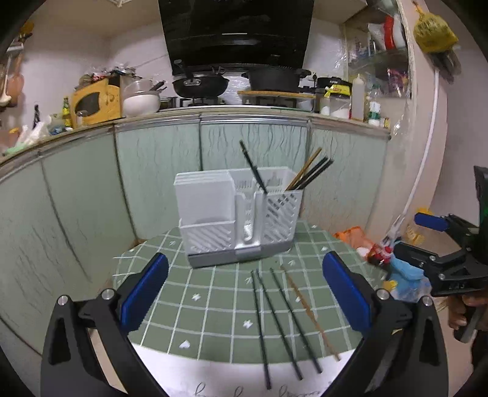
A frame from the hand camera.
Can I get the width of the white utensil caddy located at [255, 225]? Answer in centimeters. 23.9 cm.
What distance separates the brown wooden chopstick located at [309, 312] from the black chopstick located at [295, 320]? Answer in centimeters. 3.1 cm.
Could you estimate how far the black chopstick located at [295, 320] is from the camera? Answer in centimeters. 26.9 cm.
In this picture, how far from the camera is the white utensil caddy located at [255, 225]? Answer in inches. 14.6 in.
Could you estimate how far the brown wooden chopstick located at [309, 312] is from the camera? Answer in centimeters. 28.2 cm.
